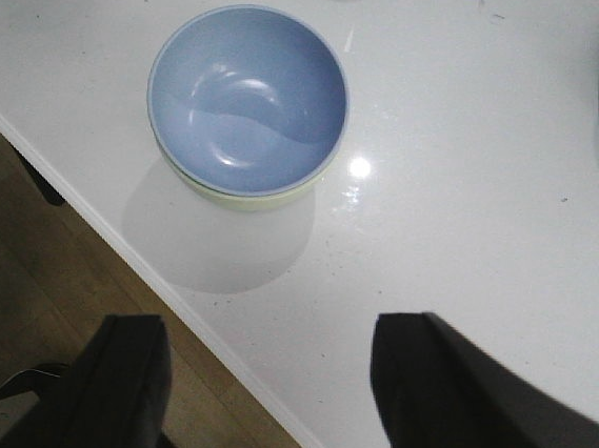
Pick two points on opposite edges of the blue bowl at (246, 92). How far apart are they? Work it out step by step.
Real span ≈ 13.3 cm
Edge pixels: (147, 100), (345, 100)
Apparent span = 345 − 147 = 198 px
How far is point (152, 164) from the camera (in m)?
0.405
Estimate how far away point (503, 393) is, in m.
0.081
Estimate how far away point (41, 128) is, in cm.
41.5
